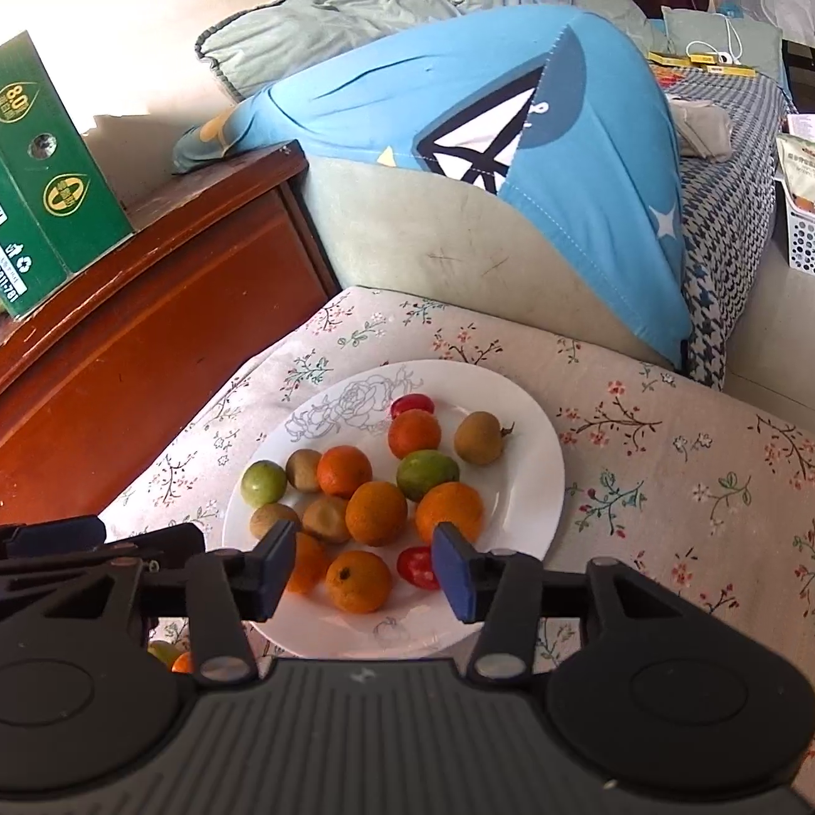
How wide does the orange near (359, 578) measure?
A: 2.0 centimetres
B: 4.8 centimetres
C: 3.1 centimetres
C
depth of the orange near (359, 578)
A: 11.6 centimetres
B: 20.8 centimetres
B
